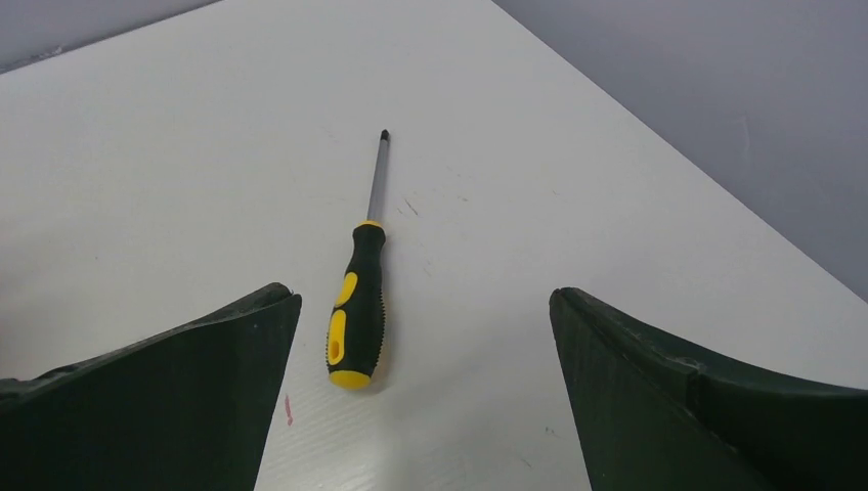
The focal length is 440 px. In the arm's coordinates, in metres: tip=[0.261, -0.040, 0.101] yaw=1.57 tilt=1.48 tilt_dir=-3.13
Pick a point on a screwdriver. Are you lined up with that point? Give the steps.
Screwdriver: at (358, 307)
Going straight down, the gripper lands at: (447, 387)
Error right in the image ≈ -0.044 m
Error up in the image ≈ 0.035 m
Image right, in the arm's axes = (cos(yaw), sin(yaw)) = (cos(1.57), sin(1.57)) = (0.001, 1.000)
Image up, in the arm's axes = (-sin(yaw), cos(yaw)) = (-1.000, 0.001)
Move = error right × image right + error up × image up = -0.044 × (0.001, 1.000) + 0.035 × (-1.000, 0.001) = (-0.035, -0.044) m
Target = tip + move = (0.261, -0.040) + (-0.035, -0.044) = (0.226, -0.084) m
Length of the move = √((-0.035)² + (-0.044)²) = 0.056 m
Lined up (within 0.02 m)? 0.056 ≥ 0.02, so no
